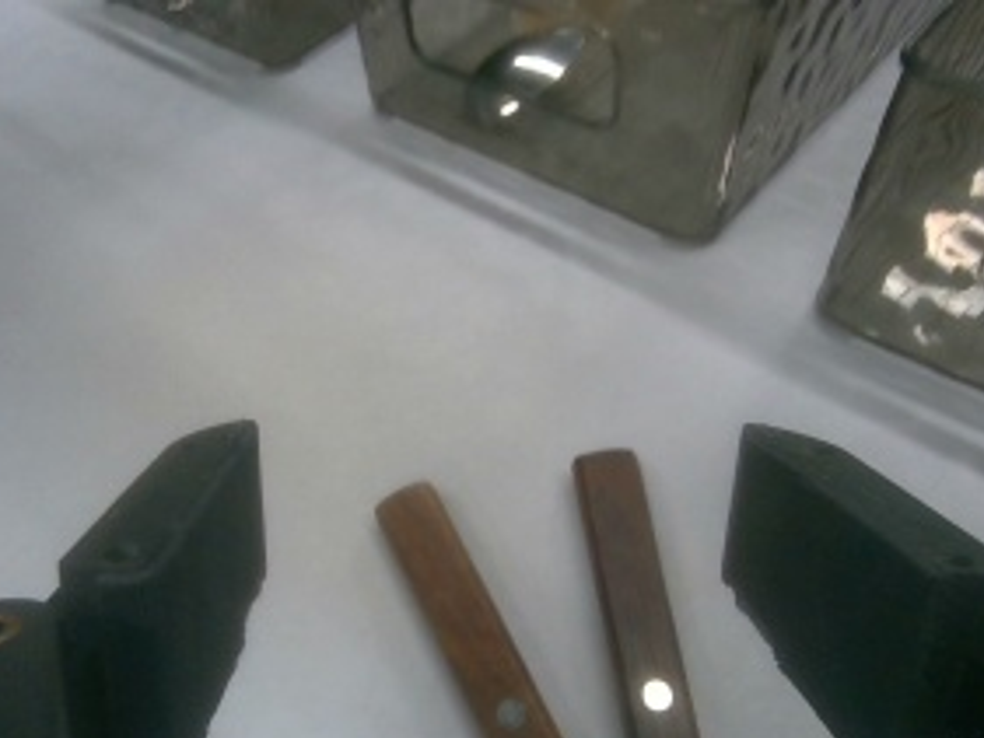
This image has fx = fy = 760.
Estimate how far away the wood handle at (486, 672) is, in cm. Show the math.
Real size ≈ 1.3 cm
Opposite edges: (461, 686), (517, 657)
Apparent size = √((517 − 461)² + (686 − 657)²) = 63 px
Depth = focal length × real size / apparent size = 760 × 1.3 / 63 = 15.7 cm
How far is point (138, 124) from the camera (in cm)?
32.2
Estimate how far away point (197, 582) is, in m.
0.077
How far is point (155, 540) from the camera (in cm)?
7.1
